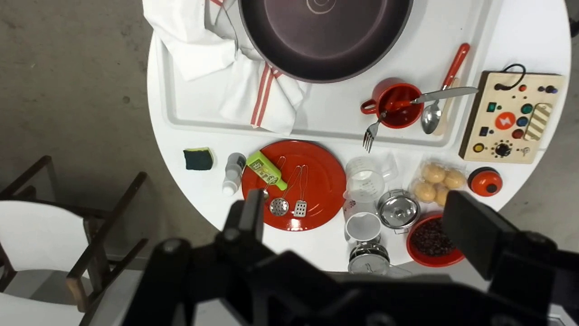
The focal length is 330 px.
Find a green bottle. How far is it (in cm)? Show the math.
Position in the image: (267, 169)
Opposite edges: (250, 155), (285, 189)
Apparent size = sqrt((285 - 250)^2 + (189 - 155)^2) = 49 px
Real size: about 11.7 cm
Depth = focal length * real size / apparent size = 330 * 11.7 / 49 = 78.8 cm
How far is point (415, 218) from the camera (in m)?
0.774
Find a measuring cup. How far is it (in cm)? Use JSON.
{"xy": [365, 179], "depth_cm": 74.7}
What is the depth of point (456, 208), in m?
0.151
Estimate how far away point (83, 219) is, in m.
1.362
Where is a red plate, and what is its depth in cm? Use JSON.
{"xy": [326, 180], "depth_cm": 78.6}
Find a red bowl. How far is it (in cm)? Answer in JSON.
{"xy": [434, 240], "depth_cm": 78.5}
